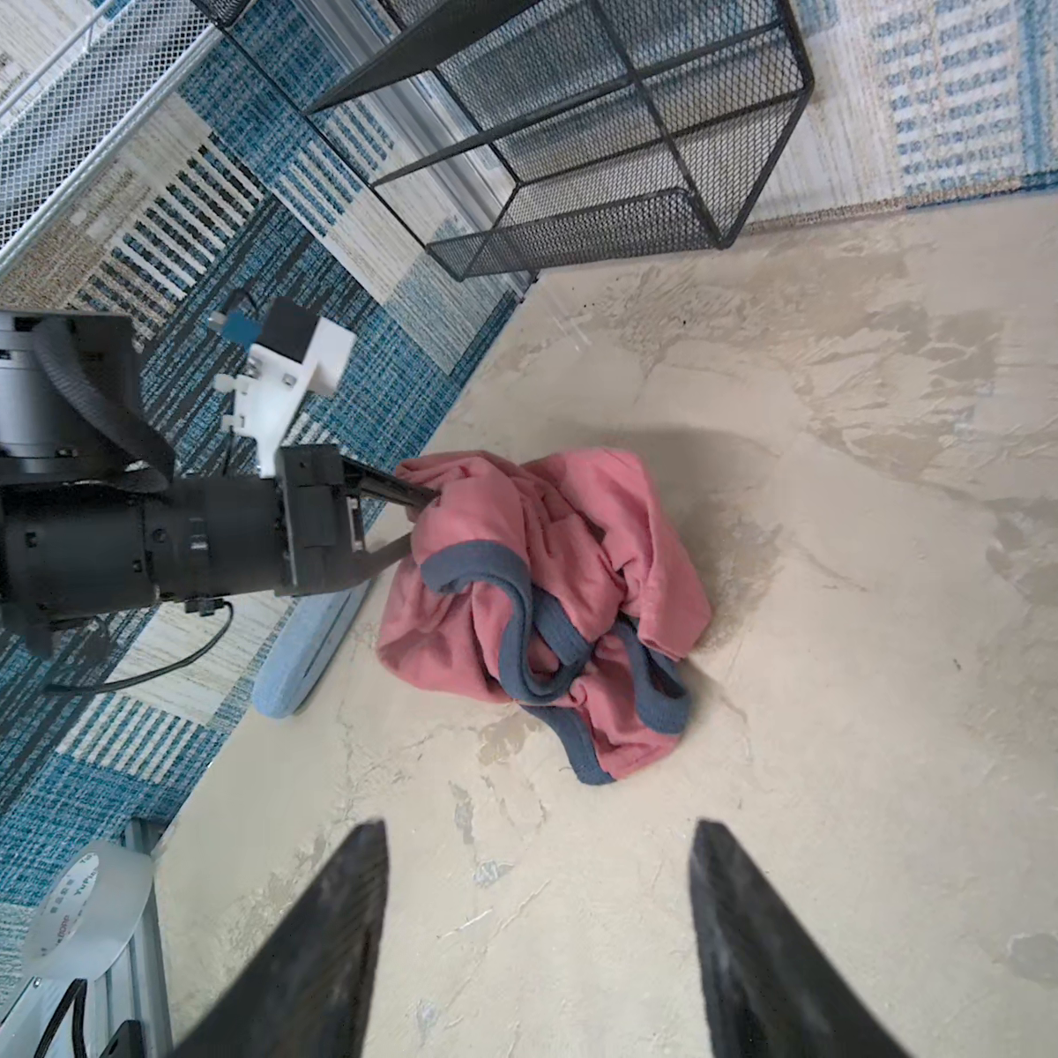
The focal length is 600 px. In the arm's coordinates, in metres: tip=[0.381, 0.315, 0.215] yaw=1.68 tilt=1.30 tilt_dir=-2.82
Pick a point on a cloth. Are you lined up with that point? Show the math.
Cloth: at (550, 607)
Spot straight below the gripper: (864, 1000)
Offset right in the picture ≈ -0.085 m
Offset up in the picture ≈ 0.158 m
Picture right, in the arm's axes = (cos(yaw), sin(yaw)) = (cos(1.68), sin(1.68)) = (-0.109, 0.994)
Picture up, in the arm's axes = (-sin(yaw), cos(yaw)) = (-0.994, -0.109)
Move = offset right · picture right + offset up · picture up = -0.085 · (-0.109, 0.994) + 0.158 · (-0.994, -0.109) = (-0.148, -0.102) m
New position = tip + move = (0.381, 0.315) + (-0.148, -0.102) = (0.233, 0.213) m
Distance to move = √((-0.148)² + (-0.102)²) = 0.180 m
Lined up (within 0.02 m)? 0.180 ≥ 0.02, so no
